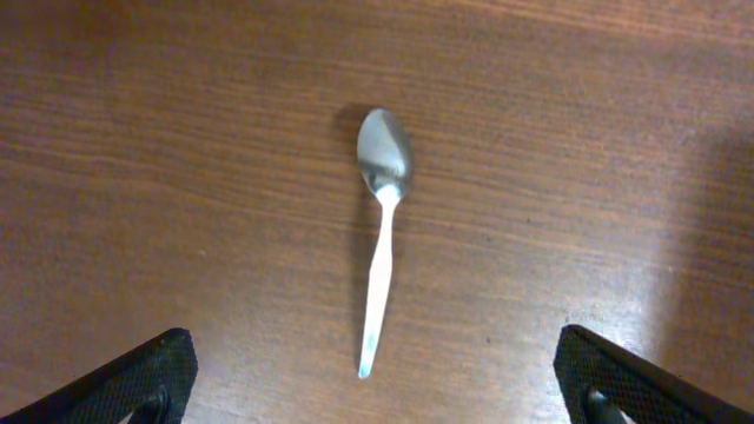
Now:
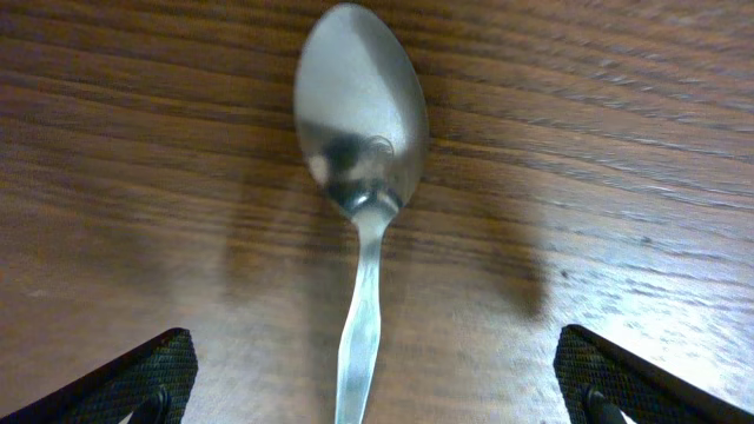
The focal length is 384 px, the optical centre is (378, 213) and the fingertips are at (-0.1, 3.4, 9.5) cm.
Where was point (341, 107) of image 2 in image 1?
[376, 151]
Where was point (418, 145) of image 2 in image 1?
[409, 171]
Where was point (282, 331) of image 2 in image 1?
[333, 276]
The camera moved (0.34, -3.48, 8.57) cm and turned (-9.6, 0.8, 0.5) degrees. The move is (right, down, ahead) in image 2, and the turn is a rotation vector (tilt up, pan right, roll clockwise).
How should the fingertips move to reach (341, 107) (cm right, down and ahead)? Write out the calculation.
Match in image 1: (376, 151)
Lens distortion: small
Without the rotation = (376, 151) rotated by (9.6, -0.8, -0.5) degrees = (370, 83)
Parallax in x = 370 − 341 = 29 px
Pixels from centre = 370 − 378 = -8 px
Depth = (focal length × move right − pixels from centre × move ahead) / parallax = (384 × 0.34 − (-8) × 8.57) / 29 = (130.56 − (-68.56)) / 29 = 199.12 / 29 = 6.9 cm
Right of the camera = (x − centre x) × depth / focal length = (341 − 378) × 6.9 / 384 = -0.7 cm
Down from the camera = (y − centre y) × depth / focal length = (107 − 213) × 6.9 / 384 = -1.9 cm
From the fingertips = (right, down, depth) − fingertips = (-0.7, -1.9, 6.9) − (-0.1, 3.4, 9.5) = (-0.6, -5.3, -2.6) cm
Would closing now pinch that exact spot? no
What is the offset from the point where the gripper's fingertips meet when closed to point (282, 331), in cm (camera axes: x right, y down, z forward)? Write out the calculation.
Match in image 1: (333, 276)
Lens distortion: small
Without the rotation = (333, 276) rotated by (9.6, -0.8, -0.5) degrees = (328, 212)
Parallax in y = 212 − 331 = -119 px
Pixels from centre = 212 − 213 = -1 px
Depth = (focal length × move down − pixels from centre × move ahead) / parallax = (384 × (-3.48) − (-1) × 8.57) / (-119) = (-1336.32 − (-8.57)) / (-119) = -1327.75 / (-119) = 11.2 cm
Right of the camera = (x − centre x) × depth / focal length = (282 − 378) × 11.2 / 384 = -2.8 cm
Down from the camera = (y − centre y) × depth / focal length = (331 − 213) × 11.2 / 384 = 3.4 cm
From the fingertips = (right, down, depth) − fingertips = (-2.8, 3.4, 11.2) − (-0.1, 3.4, 9.5) = (-2.7, 0.0, 1.7) cm
Would closing now pinch that exact spot? maybe
